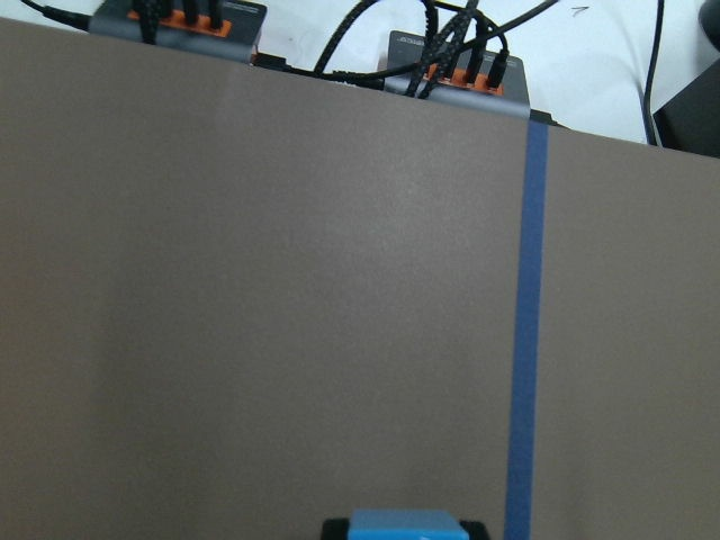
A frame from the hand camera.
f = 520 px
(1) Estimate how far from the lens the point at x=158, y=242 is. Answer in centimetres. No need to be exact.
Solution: 20 cm
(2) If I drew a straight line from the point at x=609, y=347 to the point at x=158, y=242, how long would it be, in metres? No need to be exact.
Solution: 0.19 m
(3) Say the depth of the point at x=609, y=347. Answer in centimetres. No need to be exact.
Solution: 21 cm
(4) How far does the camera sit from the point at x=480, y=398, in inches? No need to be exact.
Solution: 8 in
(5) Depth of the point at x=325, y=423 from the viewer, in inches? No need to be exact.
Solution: 7 in
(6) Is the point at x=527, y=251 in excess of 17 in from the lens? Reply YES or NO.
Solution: NO
